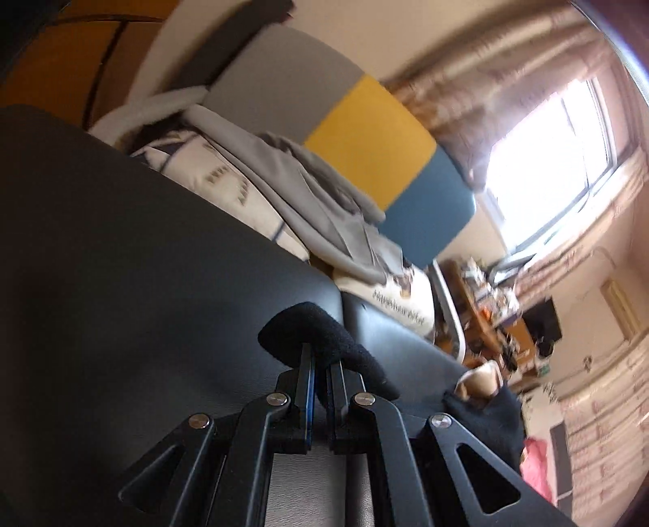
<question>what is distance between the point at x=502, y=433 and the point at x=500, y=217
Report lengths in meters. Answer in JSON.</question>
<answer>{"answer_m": 1.434}</answer>
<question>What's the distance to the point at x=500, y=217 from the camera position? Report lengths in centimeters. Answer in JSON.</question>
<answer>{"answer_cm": 123.7}</answer>
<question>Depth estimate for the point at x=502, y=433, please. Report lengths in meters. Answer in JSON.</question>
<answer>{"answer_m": 0.286}</answer>
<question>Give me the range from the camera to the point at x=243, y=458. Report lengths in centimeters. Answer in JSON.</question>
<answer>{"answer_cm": 5.0}</answer>
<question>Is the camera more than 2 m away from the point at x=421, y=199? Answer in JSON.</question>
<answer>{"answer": false}</answer>
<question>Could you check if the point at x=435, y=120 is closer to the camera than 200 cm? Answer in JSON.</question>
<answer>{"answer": true}</answer>
